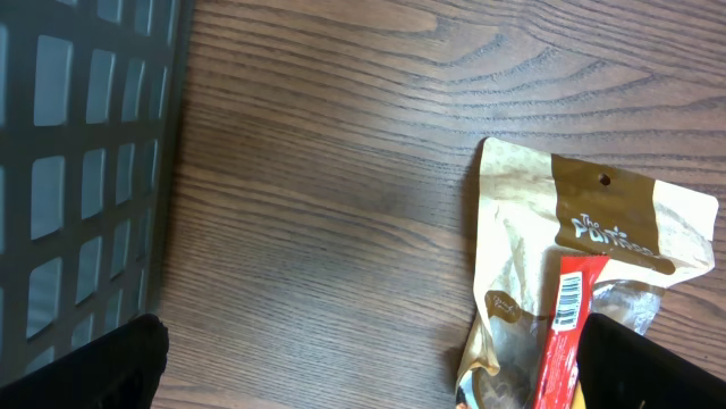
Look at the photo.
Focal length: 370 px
Determine whether the spot at pixel 102,374 is positioned at a distance of less than 10 cm from the camera.
A. No
B. Yes
=> B.
The spot at pixel 48,16 and the spot at pixel 202,387: how much farther off is the second one?
A. 8 cm
B. 4 cm
C. 16 cm
=> C.
How far is the spot at pixel 537,366 from where the picture was taken?
A. 23 cm
B. 13 cm
C. 4 cm
D. 8 cm
=> A.
